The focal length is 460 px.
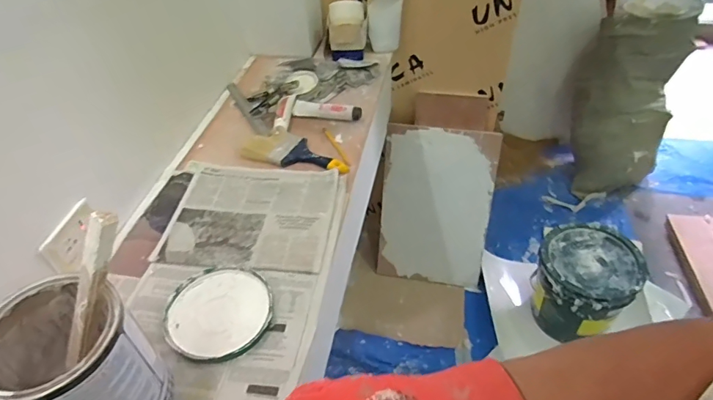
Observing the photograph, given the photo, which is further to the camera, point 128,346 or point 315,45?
point 315,45

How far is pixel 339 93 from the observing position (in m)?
1.260

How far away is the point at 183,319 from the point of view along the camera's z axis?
2.471 ft

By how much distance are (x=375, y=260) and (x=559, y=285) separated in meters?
0.763

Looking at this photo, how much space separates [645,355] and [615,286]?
1275mm

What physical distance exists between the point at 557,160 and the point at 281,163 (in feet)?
5.839

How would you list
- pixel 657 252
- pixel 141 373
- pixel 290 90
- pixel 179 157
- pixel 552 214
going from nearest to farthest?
1. pixel 141 373
2. pixel 179 157
3. pixel 290 90
4. pixel 657 252
5. pixel 552 214

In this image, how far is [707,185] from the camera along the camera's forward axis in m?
2.322

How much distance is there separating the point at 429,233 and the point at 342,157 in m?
0.810

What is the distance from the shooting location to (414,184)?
1.698 metres

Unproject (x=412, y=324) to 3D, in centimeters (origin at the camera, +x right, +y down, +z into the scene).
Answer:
(21.0, 46.7, 172.7)

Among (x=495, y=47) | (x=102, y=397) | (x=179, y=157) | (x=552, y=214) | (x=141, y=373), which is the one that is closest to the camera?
(x=102, y=397)

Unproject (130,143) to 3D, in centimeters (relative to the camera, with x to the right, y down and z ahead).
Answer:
(-46.6, -11.7, 95.1)

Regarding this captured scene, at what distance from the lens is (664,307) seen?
5.538 feet

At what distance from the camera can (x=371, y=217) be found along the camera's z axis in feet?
6.690

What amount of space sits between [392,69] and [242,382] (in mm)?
1160

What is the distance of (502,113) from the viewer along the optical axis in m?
2.458

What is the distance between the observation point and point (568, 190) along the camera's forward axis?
224.3 centimetres

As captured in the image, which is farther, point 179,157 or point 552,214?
point 552,214

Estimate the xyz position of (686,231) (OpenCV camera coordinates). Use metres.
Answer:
(1.379, 0.133, 1.933)

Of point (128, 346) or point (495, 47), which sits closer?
point (128, 346)

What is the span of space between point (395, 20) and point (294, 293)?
3.068 ft

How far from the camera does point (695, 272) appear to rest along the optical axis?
6.038 ft
